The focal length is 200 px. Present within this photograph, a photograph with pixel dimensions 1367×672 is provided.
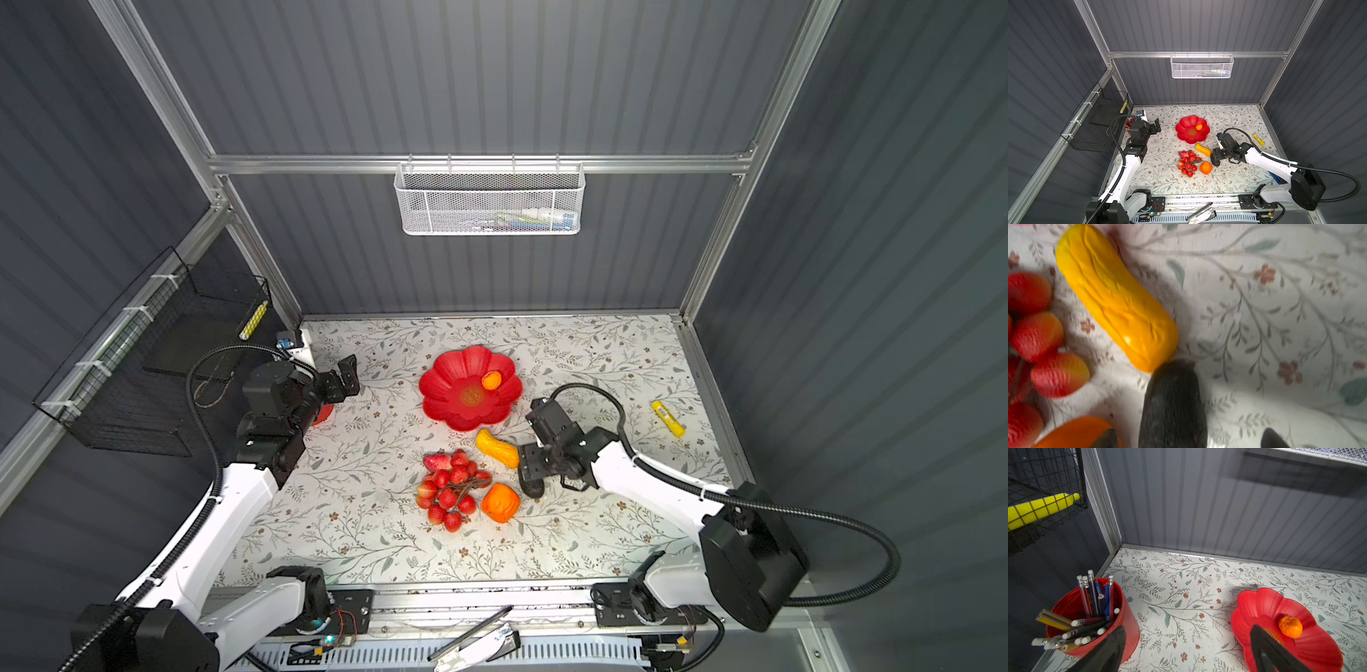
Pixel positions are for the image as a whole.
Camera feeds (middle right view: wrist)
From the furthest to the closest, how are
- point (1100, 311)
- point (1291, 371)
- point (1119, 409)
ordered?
point (1119, 409)
point (1291, 371)
point (1100, 311)

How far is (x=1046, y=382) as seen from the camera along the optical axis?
152 mm

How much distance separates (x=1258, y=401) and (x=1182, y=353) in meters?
0.07

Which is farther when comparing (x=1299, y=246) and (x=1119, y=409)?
(x=1119, y=409)

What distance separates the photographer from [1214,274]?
0.535 ft

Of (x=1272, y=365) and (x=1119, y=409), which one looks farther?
(x=1119, y=409)

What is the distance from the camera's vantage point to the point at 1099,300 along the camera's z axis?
13.5cm

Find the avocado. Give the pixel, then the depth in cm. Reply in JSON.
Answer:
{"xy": [1171, 399], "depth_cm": 12.8}

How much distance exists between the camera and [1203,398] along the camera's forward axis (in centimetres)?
16.7

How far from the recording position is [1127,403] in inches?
7.06

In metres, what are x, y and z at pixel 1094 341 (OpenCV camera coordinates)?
(-0.086, 0.004, 0.184)

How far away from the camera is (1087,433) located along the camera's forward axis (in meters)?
0.14

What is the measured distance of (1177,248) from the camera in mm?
168

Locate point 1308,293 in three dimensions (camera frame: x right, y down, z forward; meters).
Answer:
(0.095, -0.032, 0.151)

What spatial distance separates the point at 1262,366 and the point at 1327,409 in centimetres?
5.6

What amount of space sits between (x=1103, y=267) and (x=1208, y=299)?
0.277 feet

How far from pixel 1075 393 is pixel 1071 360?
42mm

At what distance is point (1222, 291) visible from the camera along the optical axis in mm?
162
